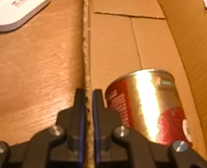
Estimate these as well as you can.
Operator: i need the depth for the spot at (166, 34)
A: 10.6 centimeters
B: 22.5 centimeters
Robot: B
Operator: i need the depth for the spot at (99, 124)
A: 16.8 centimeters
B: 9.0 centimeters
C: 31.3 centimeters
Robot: B
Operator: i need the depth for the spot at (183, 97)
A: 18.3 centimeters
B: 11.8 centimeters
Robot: A
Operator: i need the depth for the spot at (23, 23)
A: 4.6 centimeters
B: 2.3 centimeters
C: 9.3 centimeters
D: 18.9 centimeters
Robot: D
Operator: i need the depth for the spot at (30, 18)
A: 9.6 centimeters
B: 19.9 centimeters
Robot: B
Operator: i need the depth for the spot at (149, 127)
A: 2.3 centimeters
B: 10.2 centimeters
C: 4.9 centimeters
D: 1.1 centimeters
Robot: B
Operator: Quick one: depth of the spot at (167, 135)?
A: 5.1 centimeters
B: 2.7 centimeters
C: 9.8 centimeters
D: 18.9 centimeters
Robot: C
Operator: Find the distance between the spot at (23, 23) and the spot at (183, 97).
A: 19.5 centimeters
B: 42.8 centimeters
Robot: A
